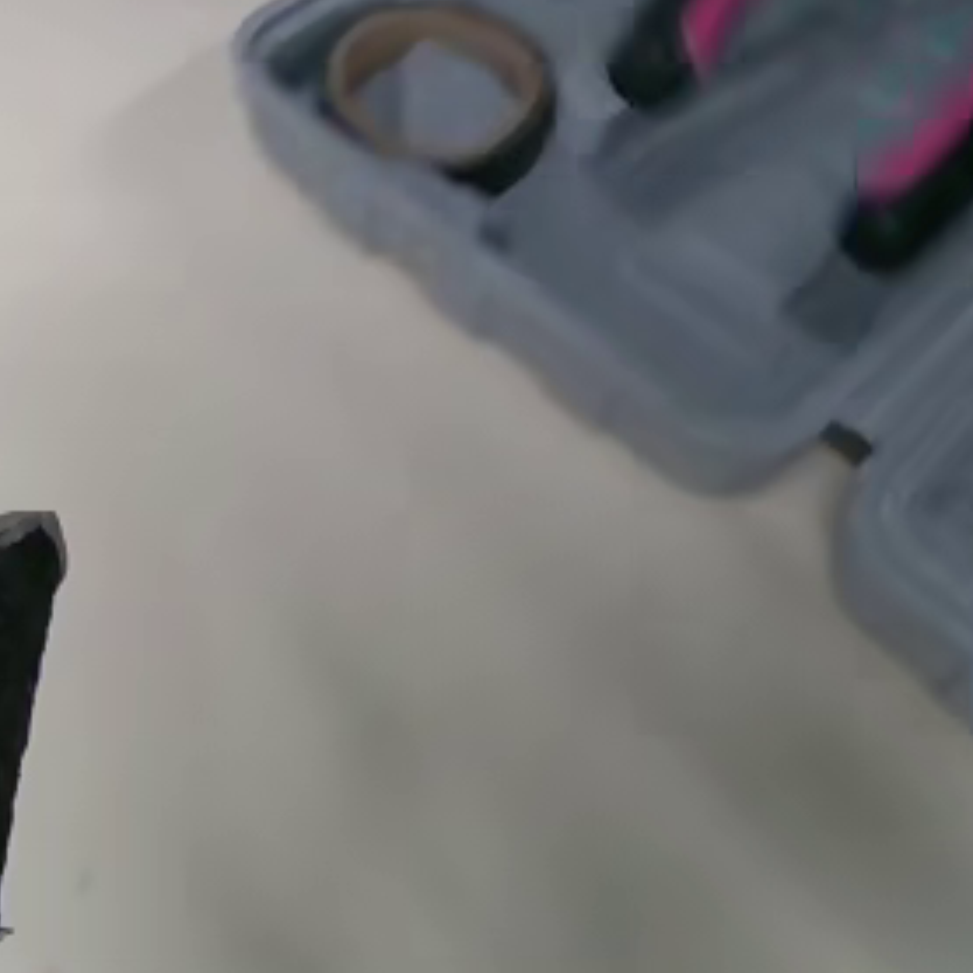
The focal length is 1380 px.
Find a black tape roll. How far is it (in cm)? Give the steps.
Location: (376, 43)
Edges: (333, 44), (552, 127)
Size in pixels = √((552 − 333)² + (127 − 44)²) = 234 px
Actual size ≈ 4.2 cm
Distance from the camera = focal length × actual size ÷ size in pixels = 1380 × 4.2 ÷ 234 = 24.8 cm
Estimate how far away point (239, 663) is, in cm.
19.4
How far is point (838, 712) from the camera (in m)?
0.20
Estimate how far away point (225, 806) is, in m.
0.18
